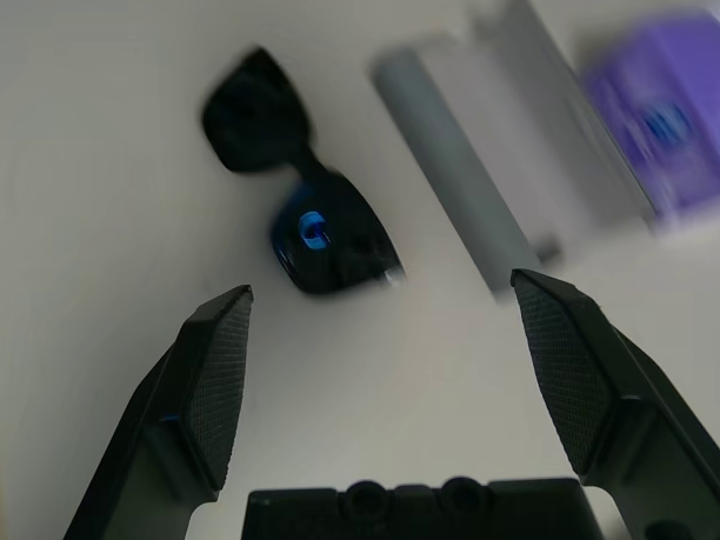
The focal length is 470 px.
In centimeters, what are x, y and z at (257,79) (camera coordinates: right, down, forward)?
(-5.6, -10.3, 24.9)

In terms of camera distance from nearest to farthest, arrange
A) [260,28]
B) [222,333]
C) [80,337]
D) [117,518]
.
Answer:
1. [117,518]
2. [222,333]
3. [80,337]
4. [260,28]

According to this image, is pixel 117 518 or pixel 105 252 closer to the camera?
pixel 117 518

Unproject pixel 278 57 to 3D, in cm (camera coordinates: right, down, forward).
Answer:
(-5.1, -13.2, 28.5)

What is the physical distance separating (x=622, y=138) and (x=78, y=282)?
0.34 meters

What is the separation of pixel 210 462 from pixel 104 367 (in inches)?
6.41

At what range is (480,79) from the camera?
32.2cm

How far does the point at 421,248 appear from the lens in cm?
28.0

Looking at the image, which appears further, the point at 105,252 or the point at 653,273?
the point at 653,273

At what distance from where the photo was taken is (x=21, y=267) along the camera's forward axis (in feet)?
0.72

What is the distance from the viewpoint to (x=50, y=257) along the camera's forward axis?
0.23 meters

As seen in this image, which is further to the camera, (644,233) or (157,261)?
(644,233)

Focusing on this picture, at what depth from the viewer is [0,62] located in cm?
23.9

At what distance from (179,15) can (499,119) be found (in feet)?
0.70

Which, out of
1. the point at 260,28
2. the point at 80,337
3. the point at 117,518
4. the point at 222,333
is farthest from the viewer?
the point at 260,28

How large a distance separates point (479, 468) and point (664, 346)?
156 millimetres

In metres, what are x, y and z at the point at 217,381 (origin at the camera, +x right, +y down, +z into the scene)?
(-0.030, 0.023, 0.096)

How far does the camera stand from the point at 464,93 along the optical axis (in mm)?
315

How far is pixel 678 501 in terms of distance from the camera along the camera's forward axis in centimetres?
6.9

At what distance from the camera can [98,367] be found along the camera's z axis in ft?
0.72

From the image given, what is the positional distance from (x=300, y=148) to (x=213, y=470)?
195 mm

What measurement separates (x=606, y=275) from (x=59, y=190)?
13.05 inches

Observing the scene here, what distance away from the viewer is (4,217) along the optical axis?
0.22m
